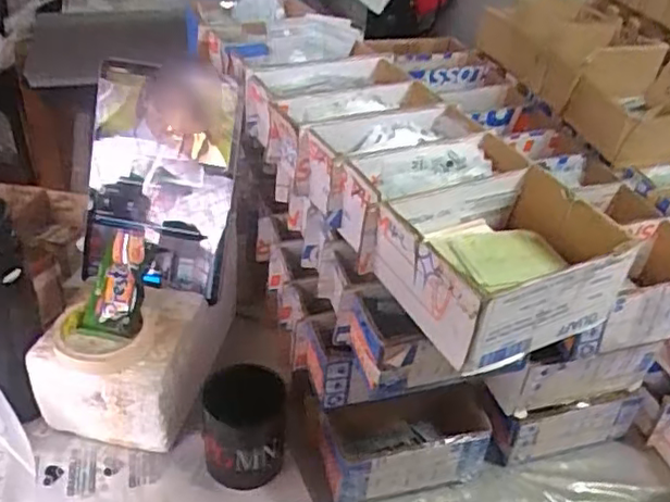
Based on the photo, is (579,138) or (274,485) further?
(579,138)

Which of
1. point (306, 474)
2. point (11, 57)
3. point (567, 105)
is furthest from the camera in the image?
point (11, 57)

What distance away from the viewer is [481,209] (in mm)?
600

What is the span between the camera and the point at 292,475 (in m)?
0.68

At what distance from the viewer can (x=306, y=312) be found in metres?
0.69

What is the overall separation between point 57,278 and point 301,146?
398mm

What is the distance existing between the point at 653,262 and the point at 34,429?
2.213ft

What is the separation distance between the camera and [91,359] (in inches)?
25.09

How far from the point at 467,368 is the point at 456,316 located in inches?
1.96

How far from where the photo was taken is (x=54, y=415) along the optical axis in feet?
2.29

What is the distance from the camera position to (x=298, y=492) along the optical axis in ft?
2.20

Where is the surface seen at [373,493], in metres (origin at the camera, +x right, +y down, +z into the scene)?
(0.038, 0.238, 0.663)

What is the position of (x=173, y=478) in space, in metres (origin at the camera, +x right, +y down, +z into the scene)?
(-0.162, 0.229, 0.677)

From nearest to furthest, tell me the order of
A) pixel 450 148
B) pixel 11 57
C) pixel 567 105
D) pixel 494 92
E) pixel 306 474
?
pixel 450 148
pixel 306 474
pixel 567 105
pixel 494 92
pixel 11 57

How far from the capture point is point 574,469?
2.348 feet

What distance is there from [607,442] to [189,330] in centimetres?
47.2

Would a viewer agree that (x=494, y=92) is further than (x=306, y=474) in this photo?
Yes

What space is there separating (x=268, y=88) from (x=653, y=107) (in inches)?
19.48

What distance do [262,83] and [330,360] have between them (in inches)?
11.77

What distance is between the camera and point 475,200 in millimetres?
590

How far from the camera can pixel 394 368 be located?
54.7cm

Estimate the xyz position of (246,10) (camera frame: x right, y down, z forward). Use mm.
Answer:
(-130, -352, 988)

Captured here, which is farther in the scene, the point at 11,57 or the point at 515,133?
the point at 11,57
